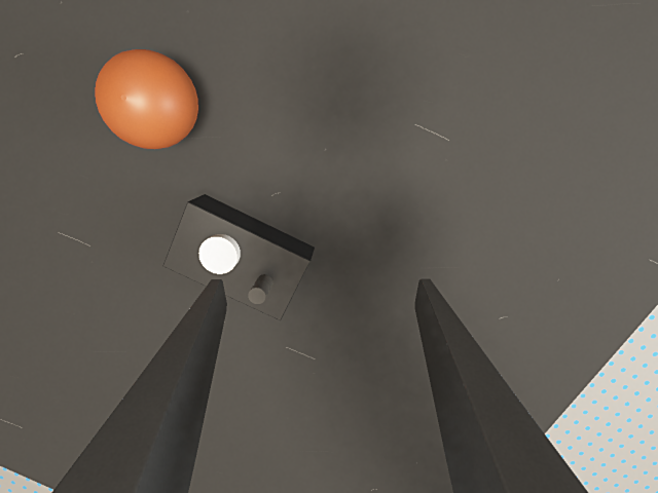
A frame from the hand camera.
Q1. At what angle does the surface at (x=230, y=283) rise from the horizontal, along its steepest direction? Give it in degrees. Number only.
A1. 0

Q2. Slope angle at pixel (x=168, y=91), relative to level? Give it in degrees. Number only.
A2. 49

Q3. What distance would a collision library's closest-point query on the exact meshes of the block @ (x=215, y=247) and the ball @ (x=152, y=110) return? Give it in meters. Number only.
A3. 0.036

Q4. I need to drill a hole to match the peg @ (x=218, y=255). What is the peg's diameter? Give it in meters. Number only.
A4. 0.025

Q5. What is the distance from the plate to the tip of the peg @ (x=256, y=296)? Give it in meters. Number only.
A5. 0.024

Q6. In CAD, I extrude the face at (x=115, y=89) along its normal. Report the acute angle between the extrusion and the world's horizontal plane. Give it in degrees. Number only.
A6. 78

